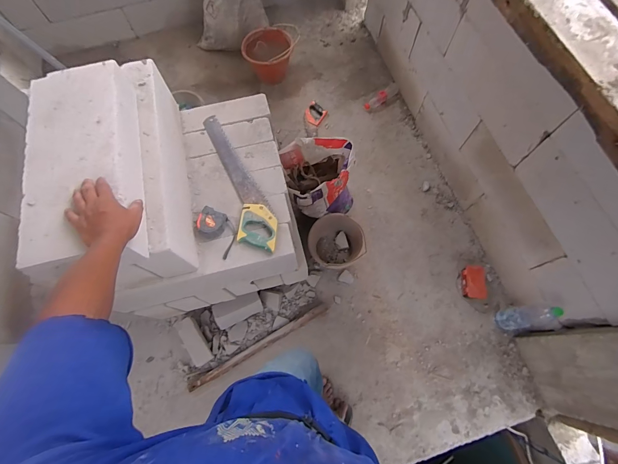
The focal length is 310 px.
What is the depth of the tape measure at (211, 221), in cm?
89.6
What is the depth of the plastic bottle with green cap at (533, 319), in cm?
121.9
